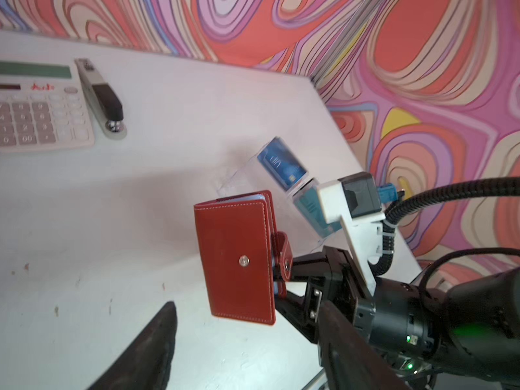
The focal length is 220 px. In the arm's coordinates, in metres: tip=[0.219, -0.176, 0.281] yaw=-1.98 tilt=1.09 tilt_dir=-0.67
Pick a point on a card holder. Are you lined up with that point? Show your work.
Card holder: at (235, 260)
Where the gripper would land if lowered vertically: (159, 331)
Gap right in the picture ≈ 0.033 m
Gap up in the picture ≈ 0.048 m
Picture right, in the arm's axes = (cos(yaw), sin(yaw)) = (cos(-1.98), sin(-1.98)) = (-0.398, -0.917)
Picture up, in the arm's axes = (-sin(yaw), cos(yaw)) = (0.917, -0.398)
Move = gap right · picture right + gap up · picture up = 0.033 · (-0.398, -0.917) + 0.048 · (0.917, -0.398) = (0.031, -0.049) m
Goal = tip + move = (0.219, -0.176) + (0.031, -0.049) = (0.250, -0.225) m
Length of the move = √(0.031² + (-0.049)²) = 0.058 m
Lined up (within 0.02 m)? 0.058 ≥ 0.02, so no
